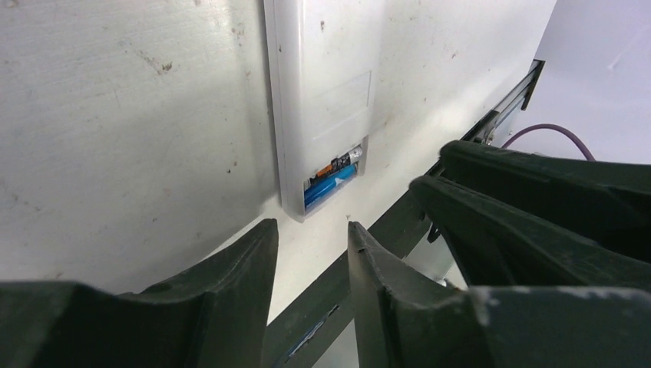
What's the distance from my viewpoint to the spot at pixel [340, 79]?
130 mm.

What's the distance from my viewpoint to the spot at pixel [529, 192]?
132 mm.

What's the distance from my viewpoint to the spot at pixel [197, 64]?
102 mm.

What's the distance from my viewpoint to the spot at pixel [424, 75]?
234 mm.

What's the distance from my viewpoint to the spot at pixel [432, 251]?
548 mm.

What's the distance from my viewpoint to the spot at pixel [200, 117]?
111 mm.

